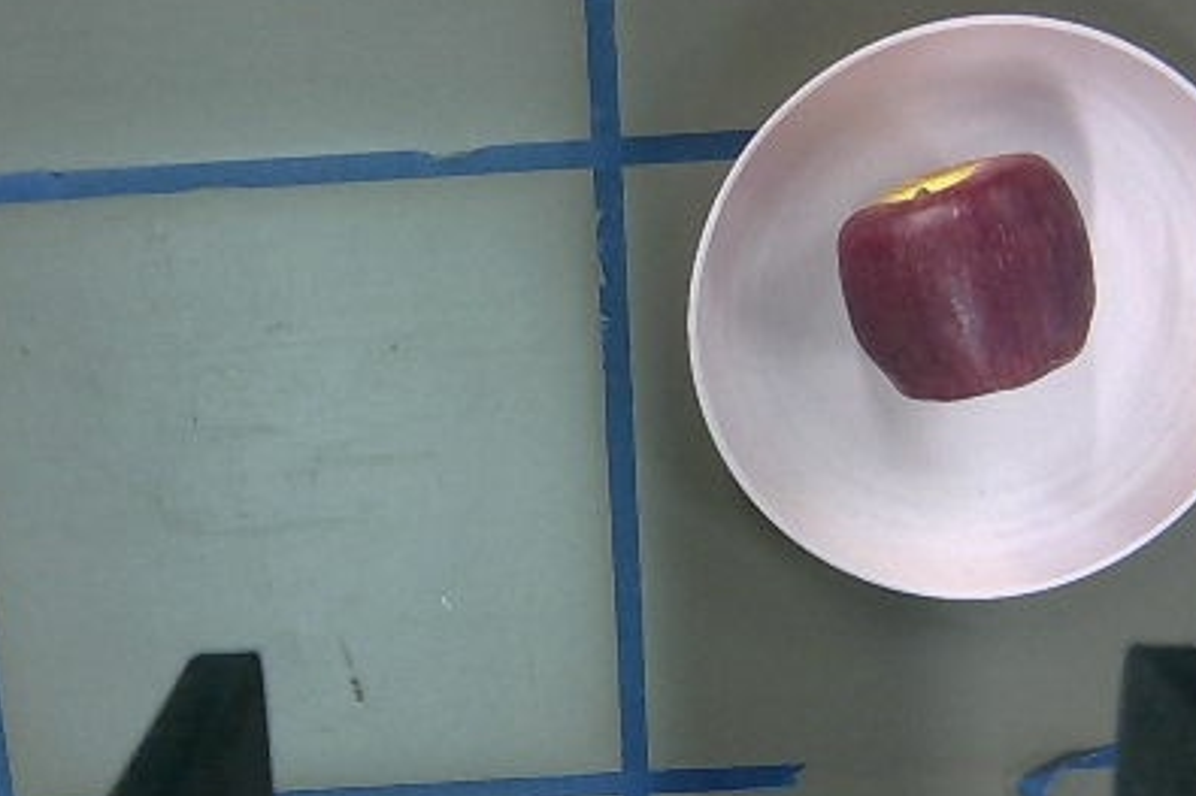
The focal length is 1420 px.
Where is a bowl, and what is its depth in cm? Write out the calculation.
Pixel: (1003, 494)
Edge pixels: (985, 16), (985, 597)
Size in pixels = 597 − 16 = 581 px
Physical size ≈ 19.8 cm
Depth = focal length × physical size ÷ size in pixels = 1420 × 19.8 ÷ 581 = 48.4 cm
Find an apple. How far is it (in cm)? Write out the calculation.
Pixel: (964, 267)
Edge pixels: (850, 310), (1088, 251)
Size in pixels = √((1088 − 850)² + (310 − 251)²) = 245 px
Physical size ≈ 7.2 cm
Depth = focal length × physical size ÷ size in pixels = 1420 × 7.2 ÷ 245 = 41.7 cm
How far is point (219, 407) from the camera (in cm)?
50.2
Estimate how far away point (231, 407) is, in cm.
50.3
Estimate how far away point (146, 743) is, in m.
0.124
